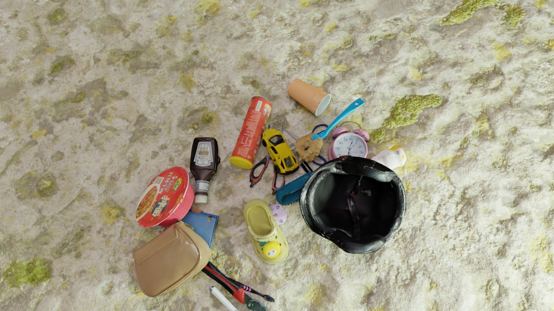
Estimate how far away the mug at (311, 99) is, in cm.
123.6
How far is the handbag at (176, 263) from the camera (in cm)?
105.9
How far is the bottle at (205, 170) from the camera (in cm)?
116.4
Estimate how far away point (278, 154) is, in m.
1.15
